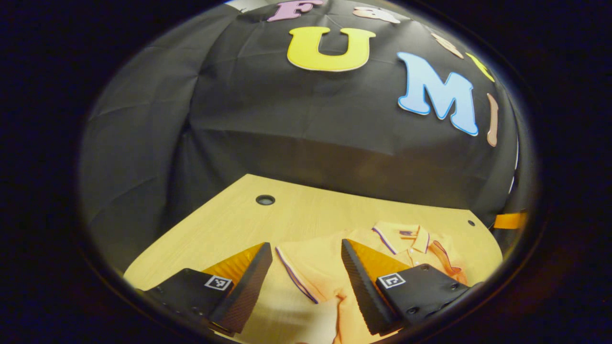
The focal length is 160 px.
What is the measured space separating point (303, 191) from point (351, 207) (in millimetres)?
169

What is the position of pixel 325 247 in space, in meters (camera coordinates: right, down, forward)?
(0.041, 0.174, 0.289)

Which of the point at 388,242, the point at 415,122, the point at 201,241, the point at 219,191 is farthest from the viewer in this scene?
the point at 219,191

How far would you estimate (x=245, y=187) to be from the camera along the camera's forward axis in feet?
1.60

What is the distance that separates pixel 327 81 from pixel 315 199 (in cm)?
46.3

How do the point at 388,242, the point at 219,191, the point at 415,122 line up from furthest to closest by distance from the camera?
the point at 219,191 > the point at 415,122 > the point at 388,242

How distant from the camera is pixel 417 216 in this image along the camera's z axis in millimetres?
421

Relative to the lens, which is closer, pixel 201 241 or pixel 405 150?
pixel 201 241

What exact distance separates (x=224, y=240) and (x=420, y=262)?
0.43 m

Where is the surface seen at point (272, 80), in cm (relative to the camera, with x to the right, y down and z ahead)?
(-12.9, -40.8, 46.6)

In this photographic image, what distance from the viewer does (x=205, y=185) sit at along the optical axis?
691mm

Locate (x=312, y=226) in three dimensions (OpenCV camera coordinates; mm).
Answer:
(16, 142, 357)

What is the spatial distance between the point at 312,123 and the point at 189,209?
0.94 meters

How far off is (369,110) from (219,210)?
56.7cm

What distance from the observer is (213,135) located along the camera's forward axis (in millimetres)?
580

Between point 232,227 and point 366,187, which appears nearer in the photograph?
point 232,227

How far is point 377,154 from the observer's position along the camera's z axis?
1.563ft

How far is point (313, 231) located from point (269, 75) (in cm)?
62.3

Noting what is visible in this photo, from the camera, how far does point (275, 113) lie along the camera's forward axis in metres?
0.50

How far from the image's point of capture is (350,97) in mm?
437

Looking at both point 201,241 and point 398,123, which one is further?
point 398,123

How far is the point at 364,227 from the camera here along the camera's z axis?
36.9 centimetres

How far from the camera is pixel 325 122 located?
0.48 m
